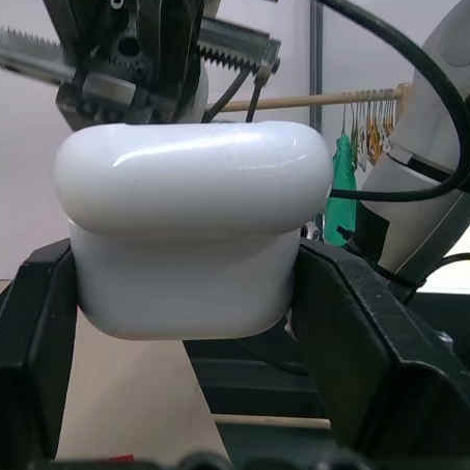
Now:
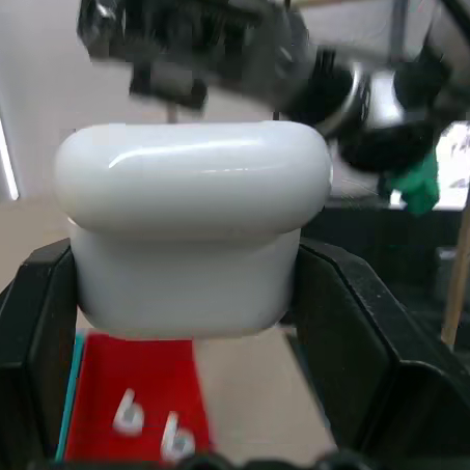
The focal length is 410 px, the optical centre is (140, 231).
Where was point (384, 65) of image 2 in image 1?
hidden
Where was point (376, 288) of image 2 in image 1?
on the gripper
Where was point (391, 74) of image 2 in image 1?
hidden
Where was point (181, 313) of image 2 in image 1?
moved
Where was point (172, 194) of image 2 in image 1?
moved
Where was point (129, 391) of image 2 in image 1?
out of view
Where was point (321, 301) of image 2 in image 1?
on the gripper
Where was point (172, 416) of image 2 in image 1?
out of view
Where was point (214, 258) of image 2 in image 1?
moved
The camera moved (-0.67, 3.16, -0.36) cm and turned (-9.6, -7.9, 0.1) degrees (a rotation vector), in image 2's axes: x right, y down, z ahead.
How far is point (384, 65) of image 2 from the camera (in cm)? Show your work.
Same point in image 1: hidden, so can't triangulate
Estimated depth ≈ 26.6 cm
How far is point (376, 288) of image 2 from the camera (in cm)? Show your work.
Same point in image 1: it moves with the camera, so can't triangulate
Estimated depth ≈ 6.9 cm
